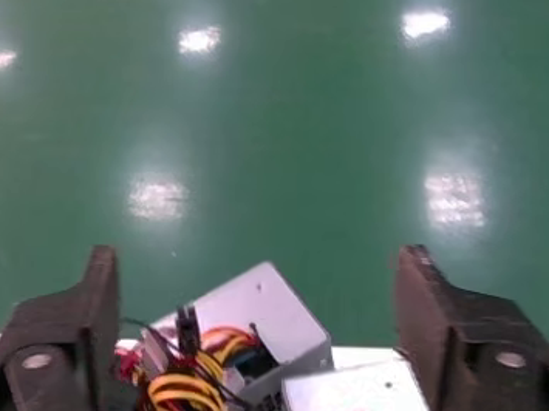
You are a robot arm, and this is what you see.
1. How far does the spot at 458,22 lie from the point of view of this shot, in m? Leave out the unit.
2.158
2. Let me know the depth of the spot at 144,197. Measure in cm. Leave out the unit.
171.0
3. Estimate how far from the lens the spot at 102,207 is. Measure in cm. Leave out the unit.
168.5
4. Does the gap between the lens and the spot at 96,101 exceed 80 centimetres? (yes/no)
yes
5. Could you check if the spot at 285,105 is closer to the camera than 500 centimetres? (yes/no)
yes
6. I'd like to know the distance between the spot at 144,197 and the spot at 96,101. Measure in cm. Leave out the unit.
43.4
